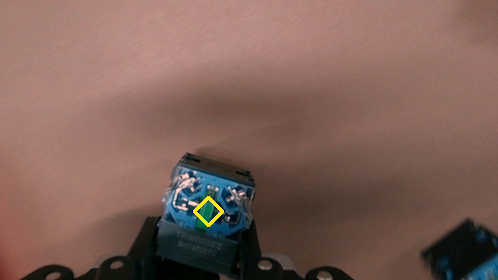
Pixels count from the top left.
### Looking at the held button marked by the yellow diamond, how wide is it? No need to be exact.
0.04 m

